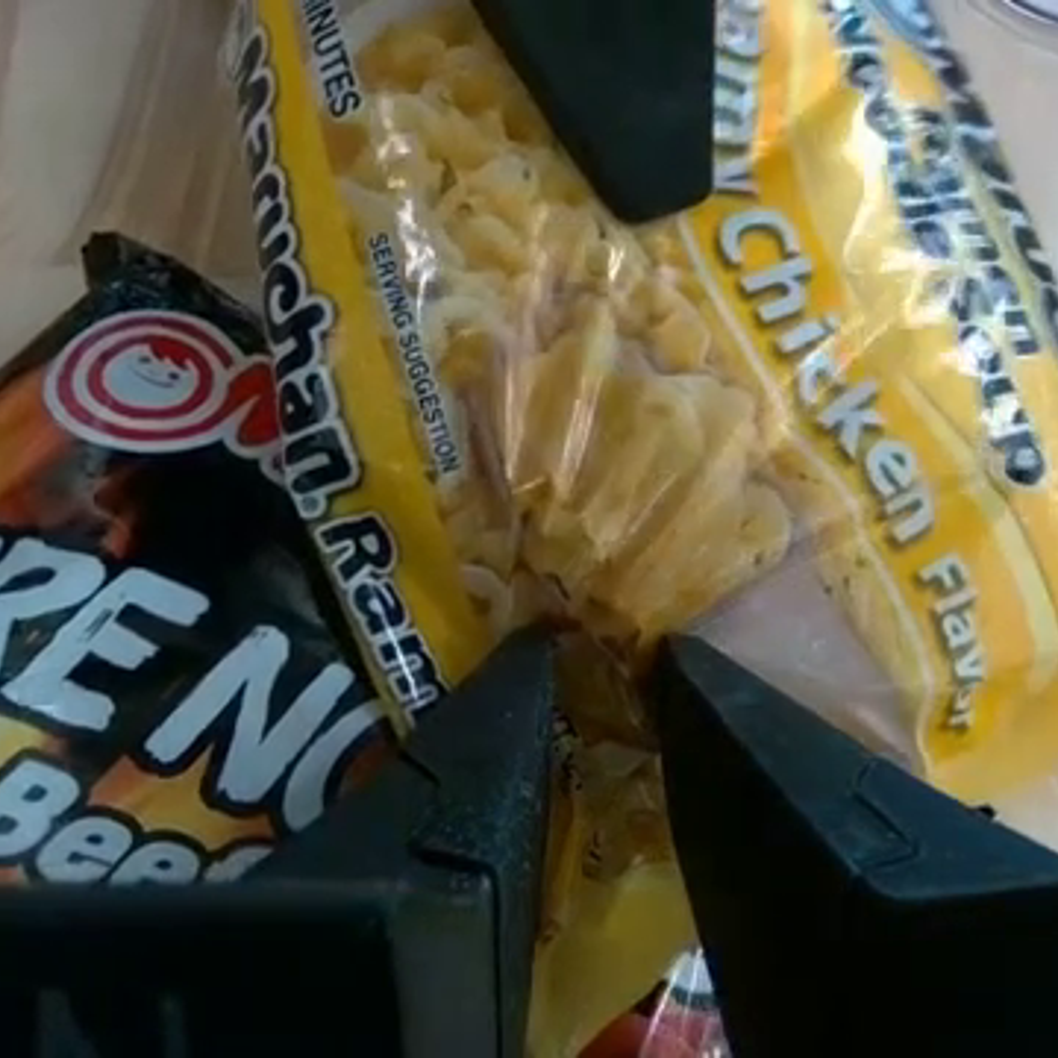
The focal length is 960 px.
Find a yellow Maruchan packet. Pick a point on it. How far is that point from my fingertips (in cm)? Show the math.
Where the fingertips would meet: at (621, 690), depth: about 10.9 cm
Yellow Maruchan packet: at (742, 427), depth: about 10.6 cm
Forward = object depth - fingertip depth = 10.6 - 10.9 = -0.3 cm
Right of the fingertips: about 1.3 cm
Down from the fingertips: about -3.0 cm
Straight-line distance = sqrt(forward^2 + right^2 + down^2) = sqrt((-0.3)^2 + 1.3^2 + (-3.0)^2) = 3.3 cm
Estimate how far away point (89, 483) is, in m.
0.11
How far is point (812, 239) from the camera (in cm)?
11.2
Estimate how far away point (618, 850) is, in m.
0.10
